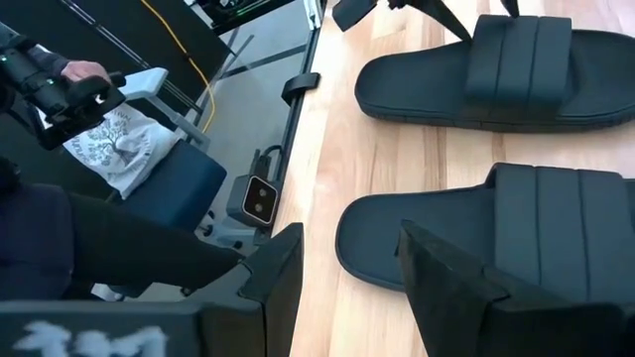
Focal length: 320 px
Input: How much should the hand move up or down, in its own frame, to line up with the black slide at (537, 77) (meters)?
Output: up: 0.04
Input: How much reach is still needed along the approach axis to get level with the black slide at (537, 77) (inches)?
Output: 6
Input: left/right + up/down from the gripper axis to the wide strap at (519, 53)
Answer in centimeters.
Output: right: 14 and up: 6
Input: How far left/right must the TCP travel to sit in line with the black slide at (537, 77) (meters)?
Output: right: 0.15
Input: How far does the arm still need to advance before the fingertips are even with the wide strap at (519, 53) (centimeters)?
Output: 16
